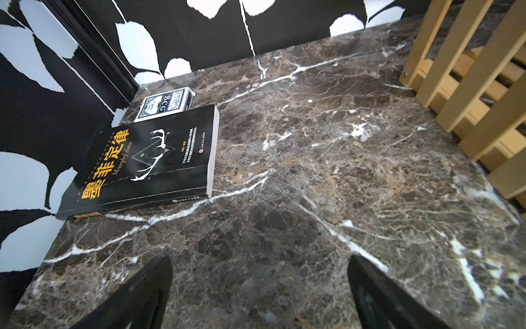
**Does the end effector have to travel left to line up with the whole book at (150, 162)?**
yes

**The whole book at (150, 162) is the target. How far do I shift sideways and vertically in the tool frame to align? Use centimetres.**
14.6 centimetres to the left, 2.9 centimetres down

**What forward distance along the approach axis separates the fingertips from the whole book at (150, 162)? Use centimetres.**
15.9 centimetres

